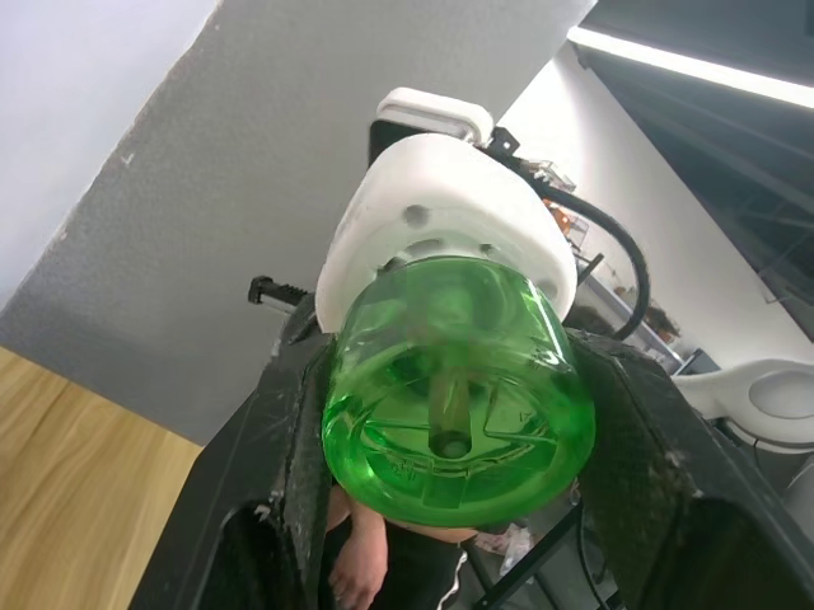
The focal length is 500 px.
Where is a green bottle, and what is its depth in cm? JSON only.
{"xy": [459, 420], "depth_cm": 7.9}
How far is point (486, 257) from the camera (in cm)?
10.6
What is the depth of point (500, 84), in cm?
70.1
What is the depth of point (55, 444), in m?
0.40
